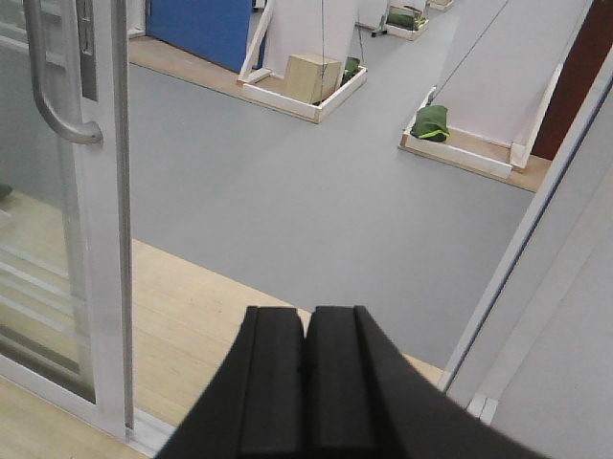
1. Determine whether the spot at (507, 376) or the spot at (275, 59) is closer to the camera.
the spot at (507, 376)
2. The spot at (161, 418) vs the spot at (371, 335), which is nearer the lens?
the spot at (371, 335)
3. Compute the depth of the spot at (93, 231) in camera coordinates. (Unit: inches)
31.2 inches
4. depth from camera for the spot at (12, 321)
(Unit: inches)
43.2 inches
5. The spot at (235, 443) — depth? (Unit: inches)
2.8 inches
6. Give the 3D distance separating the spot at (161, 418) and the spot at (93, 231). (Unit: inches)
22.5 inches
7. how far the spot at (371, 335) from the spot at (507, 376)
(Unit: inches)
22.7 inches
